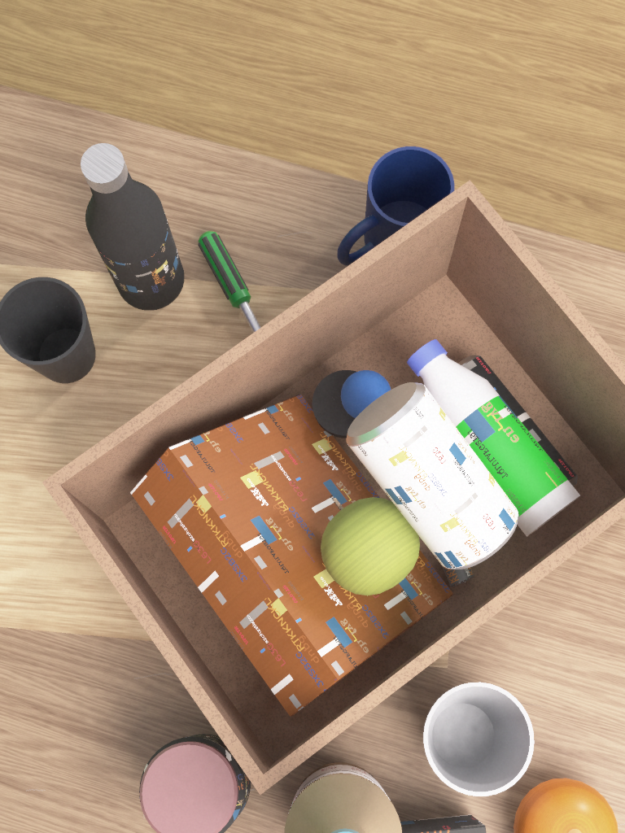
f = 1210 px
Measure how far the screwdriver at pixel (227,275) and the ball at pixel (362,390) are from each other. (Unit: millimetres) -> approx 188 mm
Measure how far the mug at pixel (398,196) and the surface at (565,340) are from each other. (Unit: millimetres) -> approx 238 mm
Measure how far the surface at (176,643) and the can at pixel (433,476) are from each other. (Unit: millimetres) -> approx 220 mm
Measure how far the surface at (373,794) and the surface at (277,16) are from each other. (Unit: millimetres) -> approx 1699 mm
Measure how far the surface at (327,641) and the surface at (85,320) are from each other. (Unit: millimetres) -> approx 318 mm
